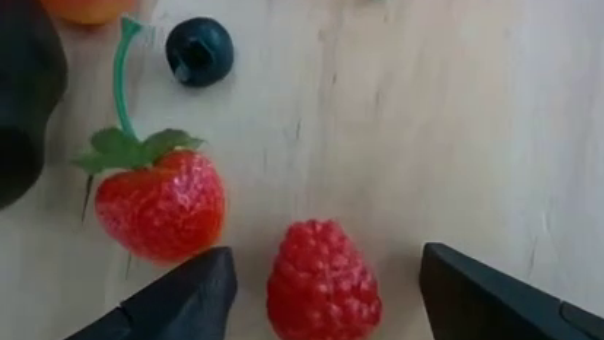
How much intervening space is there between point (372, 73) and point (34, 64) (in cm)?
7.2

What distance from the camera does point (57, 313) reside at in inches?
4.09

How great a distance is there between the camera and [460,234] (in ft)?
0.365

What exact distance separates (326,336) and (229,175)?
4.2cm

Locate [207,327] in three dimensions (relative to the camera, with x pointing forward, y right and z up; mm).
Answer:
(81, -16, -27)

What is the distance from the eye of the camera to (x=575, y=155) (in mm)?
115

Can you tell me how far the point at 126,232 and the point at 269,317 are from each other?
35mm

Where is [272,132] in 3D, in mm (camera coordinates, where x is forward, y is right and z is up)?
(112, -7, 9)

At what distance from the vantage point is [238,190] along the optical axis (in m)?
0.110

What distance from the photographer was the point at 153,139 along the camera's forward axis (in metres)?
0.104

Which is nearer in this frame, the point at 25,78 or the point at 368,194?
the point at 25,78

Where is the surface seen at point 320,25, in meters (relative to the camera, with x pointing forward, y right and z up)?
(0.117, 0.004, 0.035)

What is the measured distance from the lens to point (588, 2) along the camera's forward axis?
0.121m

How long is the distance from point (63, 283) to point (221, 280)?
4.1cm

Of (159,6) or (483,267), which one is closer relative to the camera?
(483,267)

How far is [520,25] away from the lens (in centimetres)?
11.9

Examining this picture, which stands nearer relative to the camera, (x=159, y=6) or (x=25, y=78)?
(x=25, y=78)

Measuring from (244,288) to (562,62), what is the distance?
9.4 cm

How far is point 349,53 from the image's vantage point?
0.380 feet

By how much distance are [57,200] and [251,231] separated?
4.5 cm

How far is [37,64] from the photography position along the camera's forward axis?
8.9 cm
